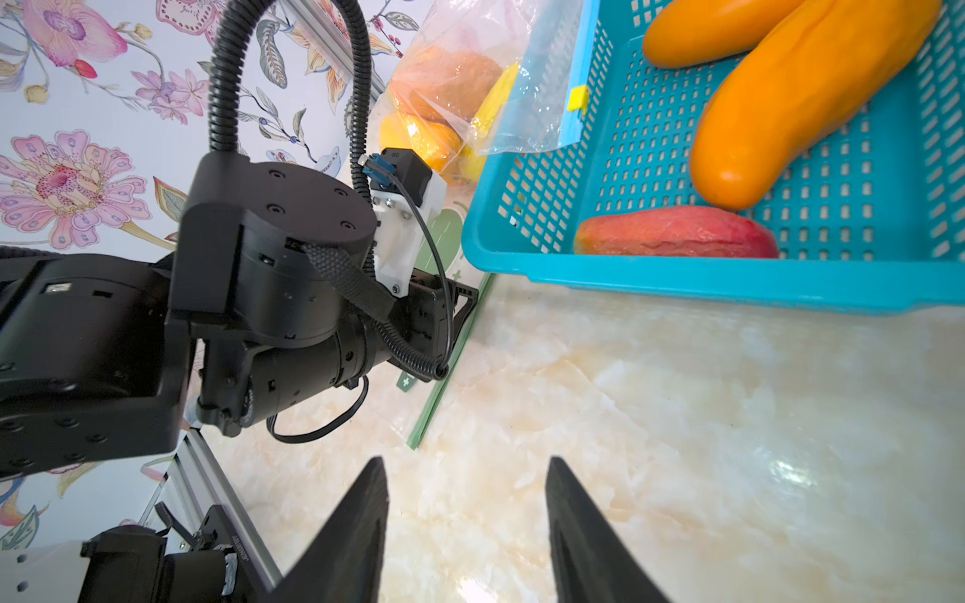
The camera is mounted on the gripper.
(1) Under 40 centimetres from my fingertips to the red mango? Write 1 for yes and 0 for no.
Solution: 1
